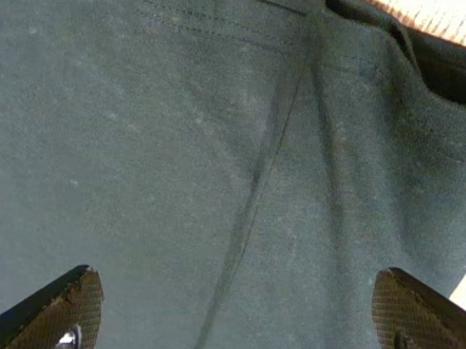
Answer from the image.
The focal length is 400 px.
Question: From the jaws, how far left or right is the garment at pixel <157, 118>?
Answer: Maybe 39 millimeters left.

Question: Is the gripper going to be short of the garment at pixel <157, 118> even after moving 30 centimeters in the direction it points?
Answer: no

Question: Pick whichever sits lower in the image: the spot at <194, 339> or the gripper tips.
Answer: The spot at <194, 339> is lower in the image.

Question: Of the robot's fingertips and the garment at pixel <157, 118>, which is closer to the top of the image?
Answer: The garment at pixel <157, 118> is closer to the top edge than the robot's fingertips.

